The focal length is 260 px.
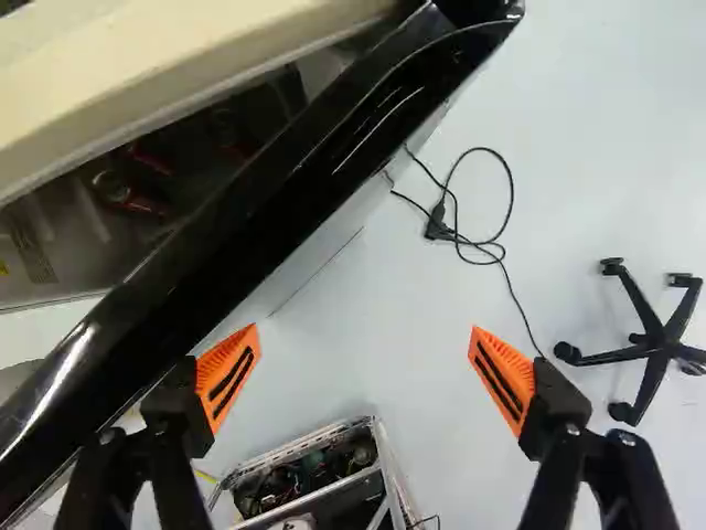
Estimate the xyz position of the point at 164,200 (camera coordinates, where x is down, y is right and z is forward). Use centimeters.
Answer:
(-12.7, -34.1, 45.1)

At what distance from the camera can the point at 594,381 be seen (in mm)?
1049

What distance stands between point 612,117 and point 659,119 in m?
0.235

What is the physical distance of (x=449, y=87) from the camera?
141mm

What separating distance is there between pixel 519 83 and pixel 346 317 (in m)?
1.049

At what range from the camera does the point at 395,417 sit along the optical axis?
964 millimetres

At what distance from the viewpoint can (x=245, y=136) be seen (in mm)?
444

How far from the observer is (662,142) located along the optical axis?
1.023 metres

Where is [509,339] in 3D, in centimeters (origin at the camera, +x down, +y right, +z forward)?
(24.7, 55.4, 99.8)

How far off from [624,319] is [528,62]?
1066 millimetres

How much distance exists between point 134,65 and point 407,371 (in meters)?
0.995

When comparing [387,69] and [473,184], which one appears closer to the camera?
[387,69]

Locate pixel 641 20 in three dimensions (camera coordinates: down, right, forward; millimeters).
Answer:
(-1029, 1130, 983)

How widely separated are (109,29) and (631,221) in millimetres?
1496

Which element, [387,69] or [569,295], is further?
[569,295]

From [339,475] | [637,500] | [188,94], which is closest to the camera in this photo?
[637,500]

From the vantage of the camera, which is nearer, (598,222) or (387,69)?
(387,69)

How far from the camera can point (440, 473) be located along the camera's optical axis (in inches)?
39.24

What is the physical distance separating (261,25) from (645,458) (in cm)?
22.2

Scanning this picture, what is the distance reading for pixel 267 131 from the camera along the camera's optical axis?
0.455 m

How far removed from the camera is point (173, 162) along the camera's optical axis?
18.21 inches

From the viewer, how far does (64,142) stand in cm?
10.8

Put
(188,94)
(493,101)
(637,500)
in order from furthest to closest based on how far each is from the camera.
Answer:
(493,101) → (188,94) → (637,500)
